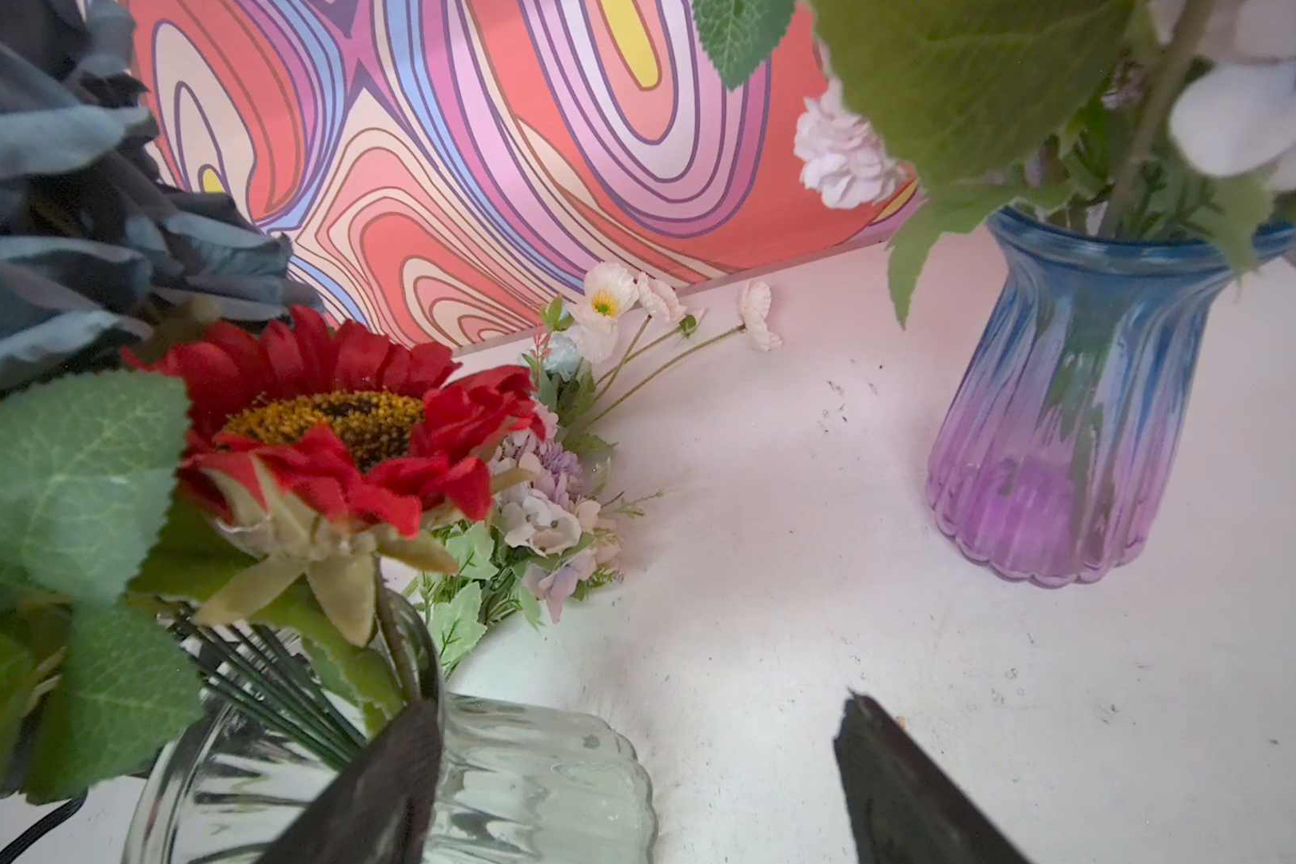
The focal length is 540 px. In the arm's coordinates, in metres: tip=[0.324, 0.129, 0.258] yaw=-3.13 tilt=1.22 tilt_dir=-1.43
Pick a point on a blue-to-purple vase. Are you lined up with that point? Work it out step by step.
Blue-to-purple vase: at (1055, 407)
Where the gripper would land, going straight down: (797, 860)
Error right in the image ≈ 0.148 m
Error up in the image ≈ 0.127 m
Image right, in the arm's axes = (cos(yaw), sin(yaw)) = (cos(-3.13), sin(-3.13)) = (-1.000, -0.012)
Image up, in the arm's axes = (-sin(yaw), cos(yaw)) = (0.012, -1.000)
Move = error right × image right + error up × image up = 0.148 × (-1.000, -0.012) + 0.127 × (0.012, -1.000) = (-0.146, -0.129) m
Target = tip + move = (0.324, 0.129) + (-0.146, -0.129) = (0.178, 0.000) m
Length of the move = √((-0.146)² + (-0.129)²) = 0.195 m
Lined up (within 0.02 m)? 0.195 ≥ 0.02, so no
